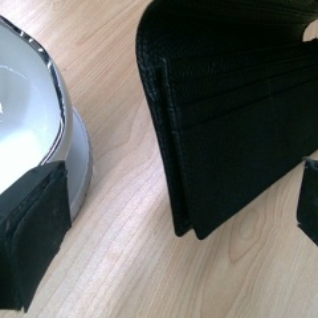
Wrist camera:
> I need the actual distance from the surface at (125,94) to the surface at (28,149), not the on-screen one. Report lengths in centimeters. Just the number.
10.0
> Looking from the camera, how much further away is the surface at (105,134) than the surface at (129,253)? Report lengths in centimeters. Just the number.
4.3
> Say the depth of the surface at (125,94). Report lengths in centimeters. Just the number.
27.0
> Would the surface at (257,114) be farther from the viewpoint than the surface at (16,97)? Yes or no?
no
